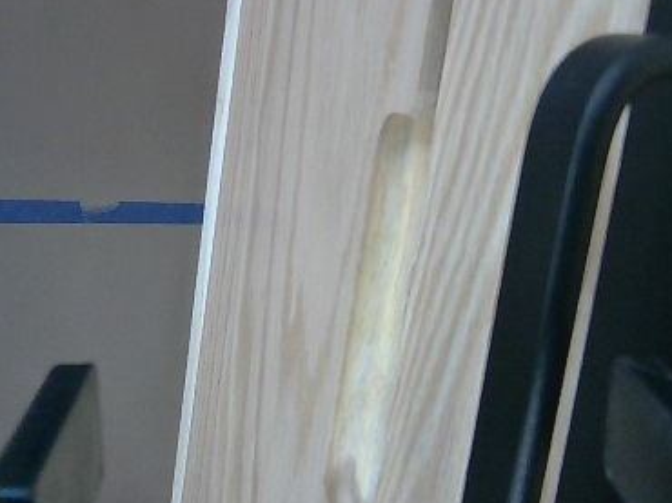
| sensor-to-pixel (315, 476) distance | 28 cm |
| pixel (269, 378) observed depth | 31 cm |
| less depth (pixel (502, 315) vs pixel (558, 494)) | pixel (502, 315) |
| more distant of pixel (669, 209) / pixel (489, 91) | pixel (489, 91) |
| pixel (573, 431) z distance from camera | 17 cm |
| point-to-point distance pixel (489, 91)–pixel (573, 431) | 8 cm |
